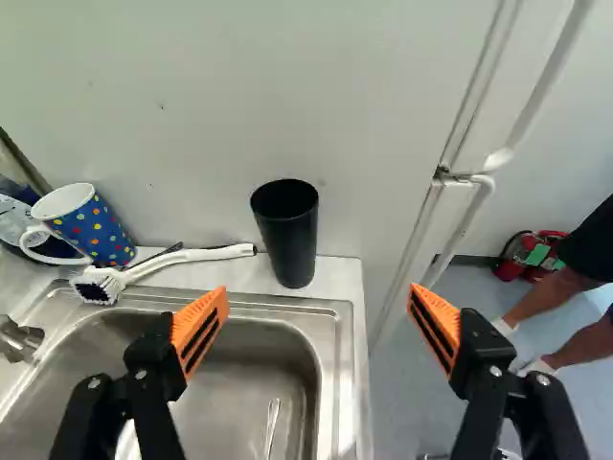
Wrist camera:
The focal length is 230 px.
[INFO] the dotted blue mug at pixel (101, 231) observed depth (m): 0.375
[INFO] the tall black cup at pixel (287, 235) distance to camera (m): 0.291
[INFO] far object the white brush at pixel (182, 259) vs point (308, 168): white brush at pixel (182, 259)
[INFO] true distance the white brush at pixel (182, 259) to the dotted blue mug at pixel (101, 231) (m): 0.129
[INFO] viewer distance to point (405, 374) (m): 1.074
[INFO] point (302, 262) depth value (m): 0.346
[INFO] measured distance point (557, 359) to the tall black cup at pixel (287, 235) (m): 1.407
